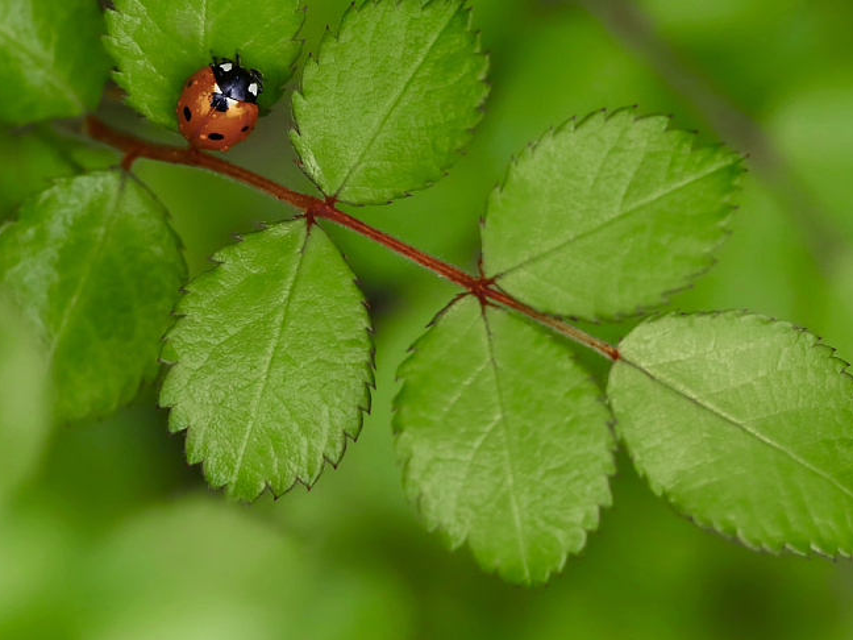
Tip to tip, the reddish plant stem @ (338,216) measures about 4 centimeters.
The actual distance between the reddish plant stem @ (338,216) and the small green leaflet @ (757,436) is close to 3 centimeters.
